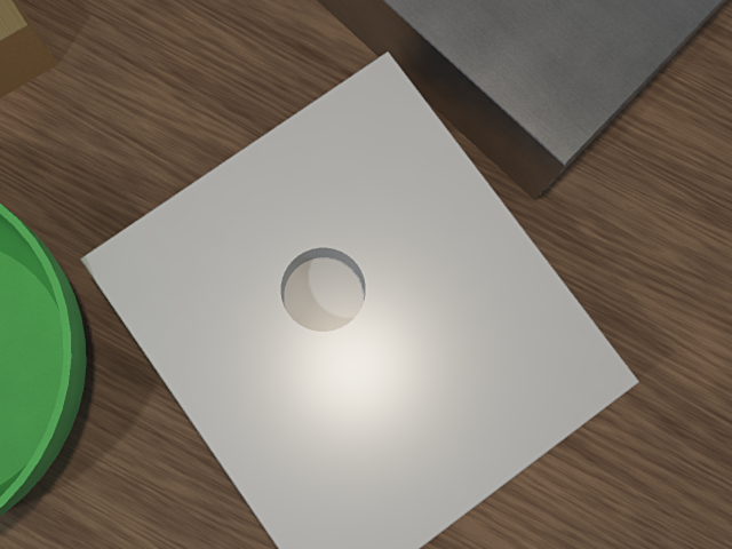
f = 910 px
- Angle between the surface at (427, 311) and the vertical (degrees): 90 deg
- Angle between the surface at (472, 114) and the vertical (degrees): 0 deg
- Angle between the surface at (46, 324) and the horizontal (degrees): 0 deg
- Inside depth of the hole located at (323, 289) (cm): 2.1cm
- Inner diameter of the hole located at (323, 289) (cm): 3.4cm
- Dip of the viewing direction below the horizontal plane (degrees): 80 deg
